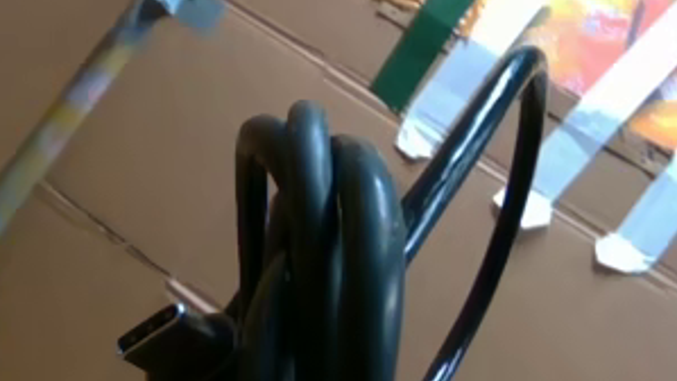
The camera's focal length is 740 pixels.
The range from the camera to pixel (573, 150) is 31.6 in.
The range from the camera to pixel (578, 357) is 29.6 in.
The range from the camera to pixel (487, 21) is 33.5 in.
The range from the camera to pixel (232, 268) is 32.2 in.
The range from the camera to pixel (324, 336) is 3.0 in.
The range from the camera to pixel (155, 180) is 33.7 in.
